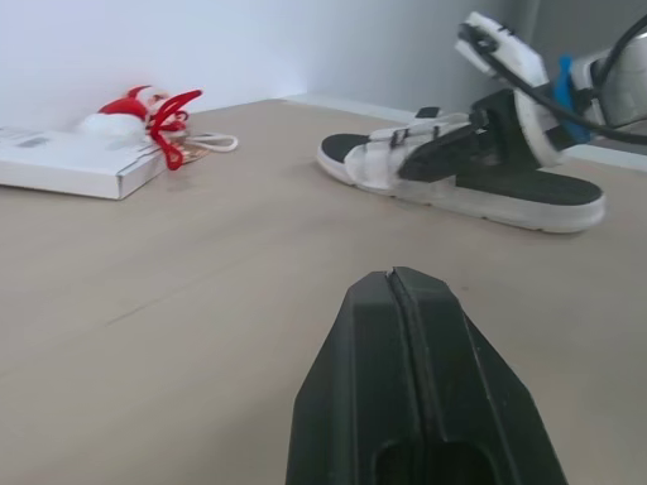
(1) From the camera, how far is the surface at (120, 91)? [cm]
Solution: about 63.1 centimetres
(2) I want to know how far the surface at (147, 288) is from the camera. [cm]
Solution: about 29.4 centimetres
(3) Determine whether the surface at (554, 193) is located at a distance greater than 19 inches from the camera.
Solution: no
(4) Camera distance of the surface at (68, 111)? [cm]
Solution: about 59.3 centimetres
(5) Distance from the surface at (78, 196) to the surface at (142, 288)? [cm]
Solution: about 19.3 centimetres
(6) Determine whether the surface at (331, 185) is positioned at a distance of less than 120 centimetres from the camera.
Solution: yes
